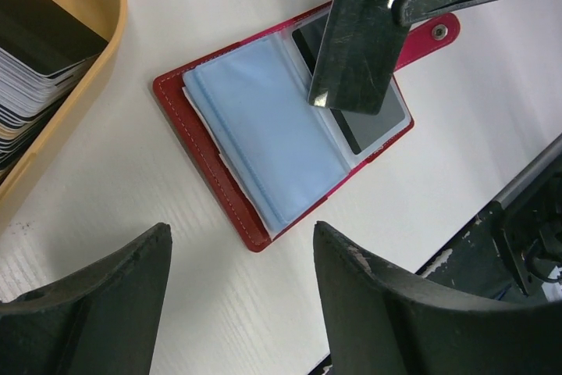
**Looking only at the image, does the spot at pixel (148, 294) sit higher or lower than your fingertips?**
Lower.

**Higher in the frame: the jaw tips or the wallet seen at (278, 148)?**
The wallet seen at (278, 148).

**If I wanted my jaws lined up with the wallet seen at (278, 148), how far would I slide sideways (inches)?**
0.8in to the right.

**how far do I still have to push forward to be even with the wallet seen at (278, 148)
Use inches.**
Roughly 2.2in.

